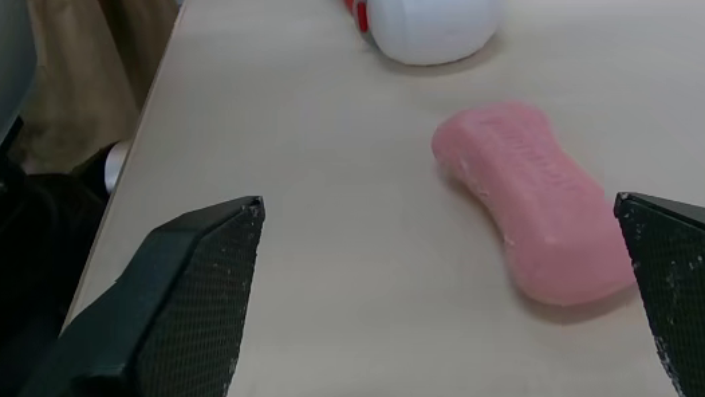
**Question:** Give your best guess for how wide the soap is.
(A) 2.9 inches
(B) 1.4 inches
**Answer:** B

**Question:** Depth reading at the soap?
(A) 4.3 inches
(B) 6.1 inches
(C) 8.6 inches
**Answer:** B

